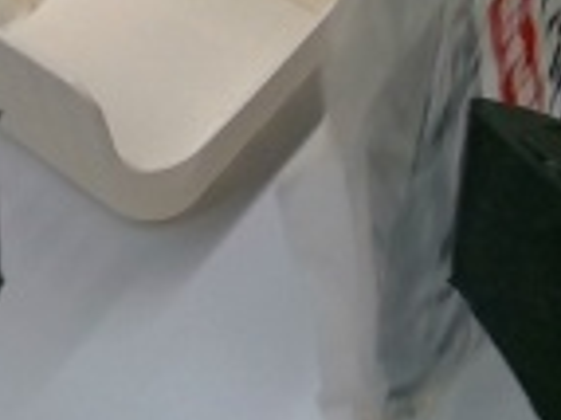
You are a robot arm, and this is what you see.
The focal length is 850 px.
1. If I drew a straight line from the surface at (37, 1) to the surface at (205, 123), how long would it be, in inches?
4 inches.
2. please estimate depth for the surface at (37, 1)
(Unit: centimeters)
37 centimeters.
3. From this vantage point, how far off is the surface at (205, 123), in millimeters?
342 millimeters.
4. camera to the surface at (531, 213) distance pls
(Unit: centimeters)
9 centimeters.
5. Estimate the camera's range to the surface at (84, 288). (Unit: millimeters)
306 millimeters.
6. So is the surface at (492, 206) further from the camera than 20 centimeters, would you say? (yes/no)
No.
